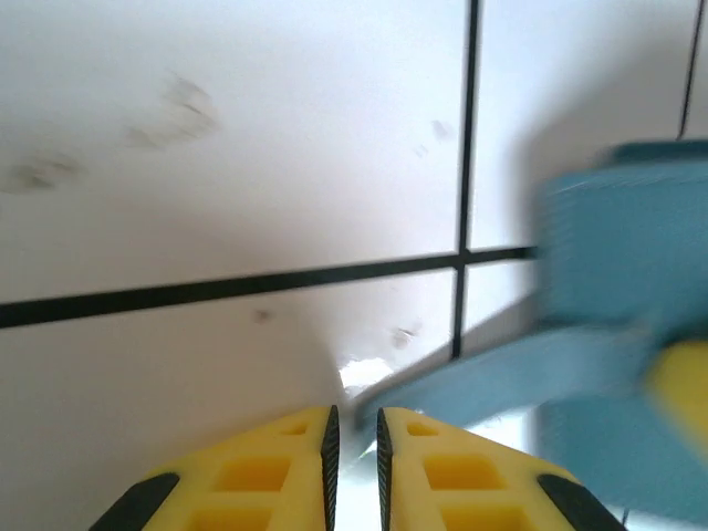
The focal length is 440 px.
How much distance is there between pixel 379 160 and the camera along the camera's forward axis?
93 millimetres

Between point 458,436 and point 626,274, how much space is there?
0.209ft

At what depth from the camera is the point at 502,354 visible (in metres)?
0.108

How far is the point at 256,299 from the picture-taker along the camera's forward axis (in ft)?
0.278

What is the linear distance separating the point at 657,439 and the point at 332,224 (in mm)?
103

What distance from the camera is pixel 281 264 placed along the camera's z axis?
0.282ft

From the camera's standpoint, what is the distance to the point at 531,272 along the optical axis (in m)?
0.124

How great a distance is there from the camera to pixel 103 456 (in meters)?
0.076

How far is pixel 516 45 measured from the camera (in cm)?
10.6

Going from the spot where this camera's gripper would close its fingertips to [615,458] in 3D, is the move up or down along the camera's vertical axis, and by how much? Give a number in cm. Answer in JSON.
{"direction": "down", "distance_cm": 1.8}

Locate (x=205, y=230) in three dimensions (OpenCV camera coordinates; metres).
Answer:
(-0.026, -0.007, 0.078)

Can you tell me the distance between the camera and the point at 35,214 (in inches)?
2.56

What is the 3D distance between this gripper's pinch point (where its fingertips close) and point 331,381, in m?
0.011

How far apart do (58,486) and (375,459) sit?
0.066 meters

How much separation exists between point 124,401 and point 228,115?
53 millimetres

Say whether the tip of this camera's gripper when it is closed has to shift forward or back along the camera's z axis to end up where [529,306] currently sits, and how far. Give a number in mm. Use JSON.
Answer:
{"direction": "forward", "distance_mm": 33}

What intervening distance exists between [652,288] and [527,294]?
3.0cm

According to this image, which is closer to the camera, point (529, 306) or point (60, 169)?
point (60, 169)

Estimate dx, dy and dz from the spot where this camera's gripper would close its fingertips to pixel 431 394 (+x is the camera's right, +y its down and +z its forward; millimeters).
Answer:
(18, -4, 11)

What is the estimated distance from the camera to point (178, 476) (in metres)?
0.063

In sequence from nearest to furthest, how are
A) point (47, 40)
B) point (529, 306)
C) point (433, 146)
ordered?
point (47, 40) → point (433, 146) → point (529, 306)

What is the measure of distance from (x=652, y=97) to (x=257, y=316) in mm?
141

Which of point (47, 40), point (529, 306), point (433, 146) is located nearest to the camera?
point (47, 40)

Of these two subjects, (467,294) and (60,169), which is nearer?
(60,169)

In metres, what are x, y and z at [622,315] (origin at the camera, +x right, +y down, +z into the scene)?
(0.068, 0.012, 0.109)

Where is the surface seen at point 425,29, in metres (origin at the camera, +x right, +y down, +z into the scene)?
(0.016, -0.051, 0.092)

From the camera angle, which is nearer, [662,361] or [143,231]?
[143,231]
